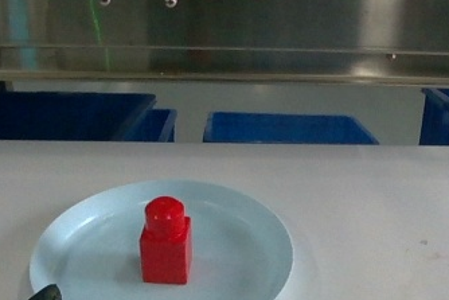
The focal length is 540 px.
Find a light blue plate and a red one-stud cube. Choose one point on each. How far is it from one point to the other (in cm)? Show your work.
Light blue plate: at (88, 252), depth ≈ 40.1 cm
Red one-stud cube: at (166, 238), depth ≈ 35.8 cm
Difference across the image ≈ 6.6 cm
Depth difference = 40.1 - 35.8 = 4.3 cm
Straight-line distance = sqrt(difference across the image^2 + depth difference^2) = sqrt(6.6^2 + 4.3^2) = 7.9 cm
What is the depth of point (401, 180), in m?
0.521
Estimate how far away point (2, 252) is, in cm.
40.1
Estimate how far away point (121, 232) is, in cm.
42.5
